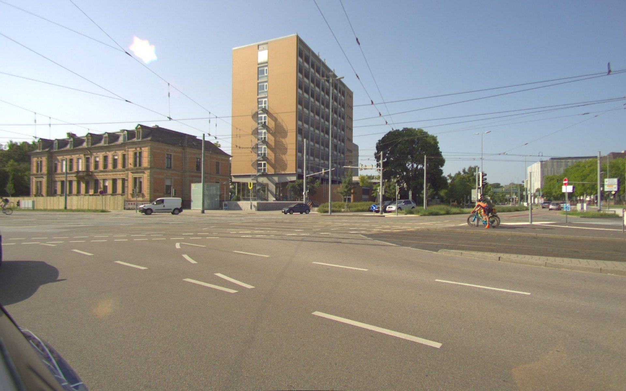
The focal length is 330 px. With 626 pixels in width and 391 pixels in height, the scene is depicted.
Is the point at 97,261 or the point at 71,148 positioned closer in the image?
the point at 97,261

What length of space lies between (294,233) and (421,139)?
68.6 meters

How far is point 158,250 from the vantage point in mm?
9780

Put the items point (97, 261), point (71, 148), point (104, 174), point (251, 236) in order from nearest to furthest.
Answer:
1. point (97, 261)
2. point (251, 236)
3. point (104, 174)
4. point (71, 148)

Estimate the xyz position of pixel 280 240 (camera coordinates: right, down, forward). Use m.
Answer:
(-1.11, 1.82, 13.24)

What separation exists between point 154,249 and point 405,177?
2849 inches

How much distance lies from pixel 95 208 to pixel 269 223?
40.8m

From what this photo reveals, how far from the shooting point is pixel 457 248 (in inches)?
433

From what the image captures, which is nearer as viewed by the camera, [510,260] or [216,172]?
[510,260]

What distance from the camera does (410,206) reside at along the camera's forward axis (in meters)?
44.0

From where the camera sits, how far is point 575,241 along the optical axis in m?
13.2

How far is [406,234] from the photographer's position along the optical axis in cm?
1611

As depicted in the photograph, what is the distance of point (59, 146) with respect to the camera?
215 feet

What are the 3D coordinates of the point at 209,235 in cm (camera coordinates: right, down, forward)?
(-455, 183, 1500)

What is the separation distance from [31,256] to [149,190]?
47519mm

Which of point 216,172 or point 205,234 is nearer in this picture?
point 205,234

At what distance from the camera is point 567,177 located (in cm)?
2344

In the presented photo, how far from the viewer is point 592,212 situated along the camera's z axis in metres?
36.1

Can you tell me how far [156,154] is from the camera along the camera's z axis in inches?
2117

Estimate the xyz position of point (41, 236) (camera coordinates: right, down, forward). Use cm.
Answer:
(-1120, 173, 1366)

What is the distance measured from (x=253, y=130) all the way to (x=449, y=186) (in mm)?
48544

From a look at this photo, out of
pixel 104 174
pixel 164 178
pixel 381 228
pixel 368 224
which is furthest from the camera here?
pixel 104 174

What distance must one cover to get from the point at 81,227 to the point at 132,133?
44.2 metres
